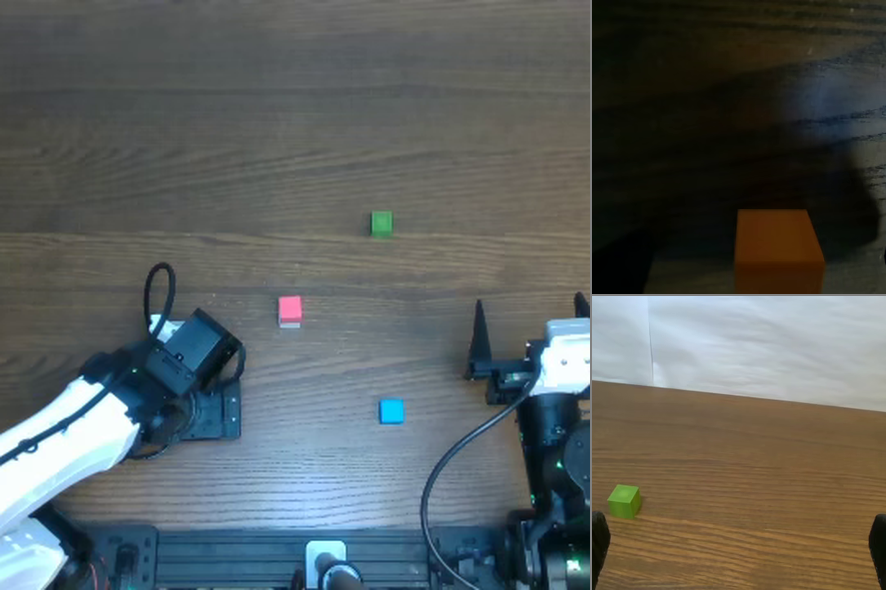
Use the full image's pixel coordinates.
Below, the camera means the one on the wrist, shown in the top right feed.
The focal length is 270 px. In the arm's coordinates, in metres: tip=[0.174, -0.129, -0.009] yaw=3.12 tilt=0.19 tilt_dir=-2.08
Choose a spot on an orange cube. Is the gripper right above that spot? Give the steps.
Orange cube: pixel (779, 250)
Spot straight below the gripper: (766, 245)
Error right in the image ≈ 0.003 m
Error up in the image ≈ 0.011 m
Image right, in the arm's axes = (cos(yaw), sin(yaw)) = (cos(3.12), sin(3.12)) = (-1.000, 0.022)
Image up, in the arm's axes = (-sin(yaw), cos(yaw)) = (-0.022, -1.000)
Move = error right × image right + error up × image up = 0.003 × (-1.000, 0.022) + 0.011 × (-0.022, -1.000) = (-0.003, -0.011) m
New position = tip + move = (0.174, -0.129) + (-0.003, -0.011) = (0.171, -0.140) m
Distance to move = √((-0.003)² + (-0.011)²) = 0.011 m
Lined up (within 0.02 m)? 0.011 < 0.02, so yes
